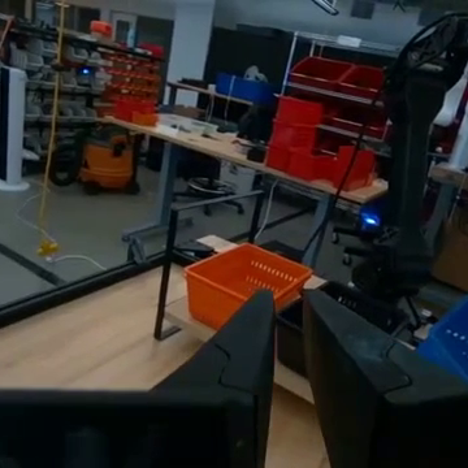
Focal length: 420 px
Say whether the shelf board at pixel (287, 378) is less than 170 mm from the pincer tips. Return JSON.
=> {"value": false}
